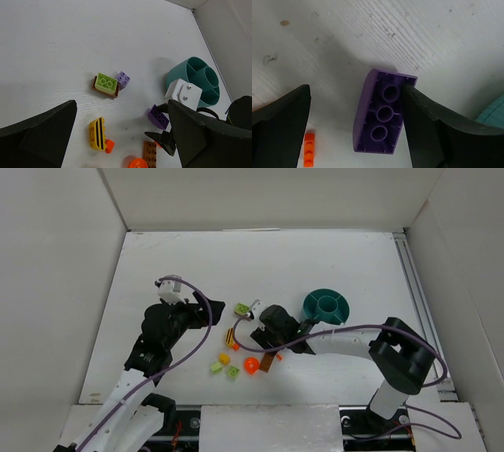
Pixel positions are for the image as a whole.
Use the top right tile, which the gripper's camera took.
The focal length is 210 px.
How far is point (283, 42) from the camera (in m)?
0.15
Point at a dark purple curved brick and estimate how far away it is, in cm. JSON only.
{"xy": [383, 115], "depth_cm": 15.3}
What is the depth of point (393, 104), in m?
0.15
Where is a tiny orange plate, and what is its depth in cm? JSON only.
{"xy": [309, 149], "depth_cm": 16.0}
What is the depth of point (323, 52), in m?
0.15
